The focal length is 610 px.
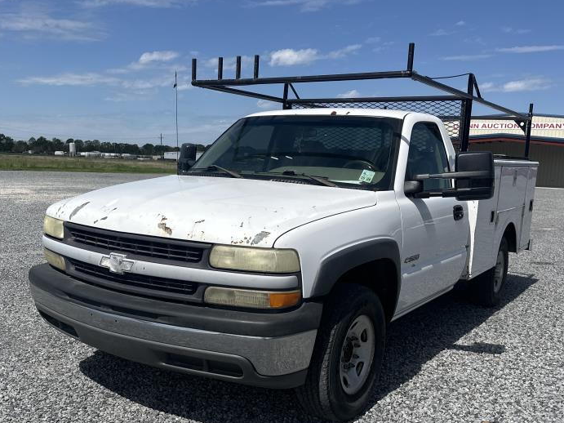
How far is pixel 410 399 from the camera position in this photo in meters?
3.83

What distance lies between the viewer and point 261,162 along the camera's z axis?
4.43 metres

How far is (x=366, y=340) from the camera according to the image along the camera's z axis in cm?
367

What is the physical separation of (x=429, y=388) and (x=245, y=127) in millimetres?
2453

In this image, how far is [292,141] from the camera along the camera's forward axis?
4.54 meters

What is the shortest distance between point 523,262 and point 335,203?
6867mm

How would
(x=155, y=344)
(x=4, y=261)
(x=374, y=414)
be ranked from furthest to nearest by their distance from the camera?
(x=4, y=261) > (x=374, y=414) > (x=155, y=344)

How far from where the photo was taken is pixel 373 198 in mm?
3775

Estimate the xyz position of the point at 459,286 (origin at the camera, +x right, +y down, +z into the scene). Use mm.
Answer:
(1717, 723, 5848)

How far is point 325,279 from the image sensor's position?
3.06m

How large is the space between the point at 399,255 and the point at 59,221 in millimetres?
2100

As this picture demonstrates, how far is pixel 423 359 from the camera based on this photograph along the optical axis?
4.61 metres

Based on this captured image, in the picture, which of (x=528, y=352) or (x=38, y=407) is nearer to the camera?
(x=38, y=407)

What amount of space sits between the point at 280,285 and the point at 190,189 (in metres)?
1.15

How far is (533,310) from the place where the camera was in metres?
6.28

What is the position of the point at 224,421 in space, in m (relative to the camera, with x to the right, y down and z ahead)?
(-0.34, 1.22, 3.44)

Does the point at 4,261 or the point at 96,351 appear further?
the point at 4,261

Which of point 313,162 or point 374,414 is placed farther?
point 313,162

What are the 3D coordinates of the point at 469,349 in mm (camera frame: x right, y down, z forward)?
(1531, 1129, 4915)

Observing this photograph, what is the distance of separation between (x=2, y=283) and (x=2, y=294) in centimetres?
51

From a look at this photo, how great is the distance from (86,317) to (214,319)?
0.81m

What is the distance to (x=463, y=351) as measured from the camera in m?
4.84

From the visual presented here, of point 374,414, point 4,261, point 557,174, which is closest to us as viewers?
point 374,414
